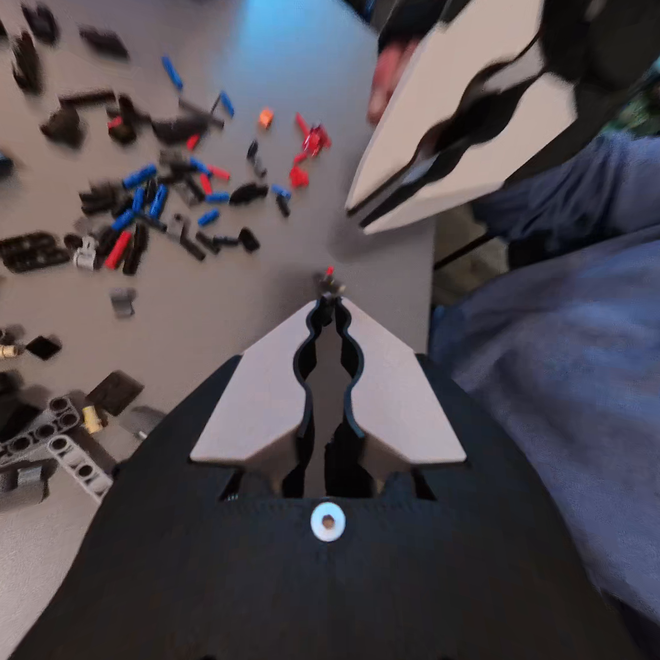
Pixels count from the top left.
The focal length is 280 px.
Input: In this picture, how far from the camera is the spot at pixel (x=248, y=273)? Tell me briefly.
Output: Relative to the camera, the spot at pixel (x=248, y=273) sits at a depth of 19.3 cm.
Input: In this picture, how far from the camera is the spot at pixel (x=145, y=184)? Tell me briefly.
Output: Relative to the camera, the spot at pixel (x=145, y=184) sits at a depth of 17.6 cm.
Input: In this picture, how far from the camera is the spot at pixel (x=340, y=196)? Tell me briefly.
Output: Relative to the camera, the spot at pixel (x=340, y=196) sits at a depth of 26.1 cm.
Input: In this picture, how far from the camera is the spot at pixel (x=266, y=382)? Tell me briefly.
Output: Relative to the camera, the spot at pixel (x=266, y=382) sits at a depth of 8.4 cm.
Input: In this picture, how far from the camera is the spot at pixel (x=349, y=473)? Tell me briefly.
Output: Relative to the camera, the spot at pixel (x=349, y=473) sits at a depth of 18.7 cm.
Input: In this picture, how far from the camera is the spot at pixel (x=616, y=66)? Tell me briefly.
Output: Relative to the camera, the spot at pixel (x=616, y=66) sits at a depth of 11.2 cm.
